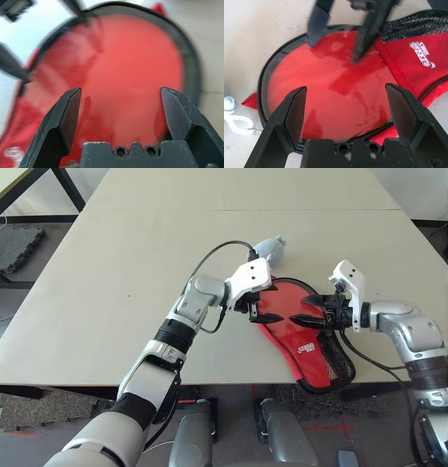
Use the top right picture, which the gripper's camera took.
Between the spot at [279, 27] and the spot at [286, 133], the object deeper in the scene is the spot at [279, 27].
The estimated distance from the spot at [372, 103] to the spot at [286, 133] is 86 mm.
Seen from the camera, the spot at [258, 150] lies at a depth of 64 mm.
